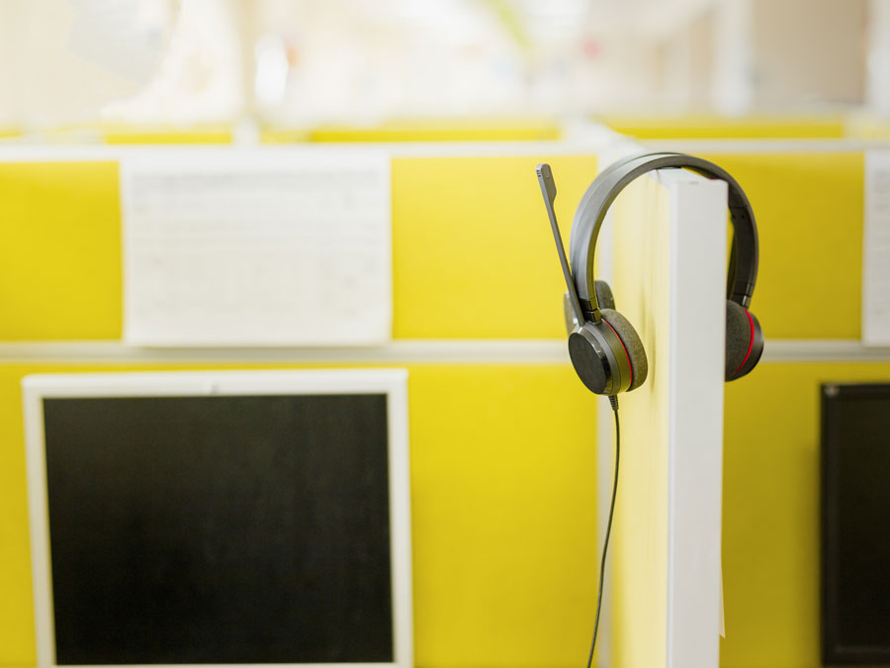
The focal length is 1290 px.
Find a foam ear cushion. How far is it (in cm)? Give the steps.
Position in the image: (629, 345)
Edges: (611, 309), (644, 380)
Size in pixels = sqrt((644 - 611)^2 + (380 - 309)^2) = 78 px
True size ≈ 6.3 cm
Distance from the camera = focal length * true size / size in pixels = 1290 * 6.3 / 78 = 104.2 cm
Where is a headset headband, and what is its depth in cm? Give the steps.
Position in the image: (618, 184)
Edges: (575, 218), (756, 230)
Size in pixels = sqrt((756 - 575)^2 + (230 - 218)^2) = 181 px
True size ≈ 14.8 cm
Distance from the camera = focal length * true size / size in pixels = 1290 * 14.8 / 181 = 105.5 cm
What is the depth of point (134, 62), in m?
1.46
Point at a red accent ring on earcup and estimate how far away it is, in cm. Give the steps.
Position in the image: (625, 351)
Edges: (604, 318), (633, 383)
Size in pixels = sqrt((633 - 604)^2 + (383 - 318)^2) = 71 px
True size ≈ 5.7 cm
Distance from the camera = focal length * true size / size in pixels = 1290 * 5.7 / 71 = 103.6 cm
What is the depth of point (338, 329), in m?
1.31
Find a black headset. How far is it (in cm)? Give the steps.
Position in the image: (595, 301)
Edges: (635, 388), (657, 154)
Size in pixels = sqrt((657 - 635)^2 + (388 - 154)^2) = 235 px
True size ≈ 19.0 cm
Distance from the camera = focal length * true size / size in pixels = 1290 * 19.0 / 235 = 104.3 cm
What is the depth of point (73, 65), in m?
1.50
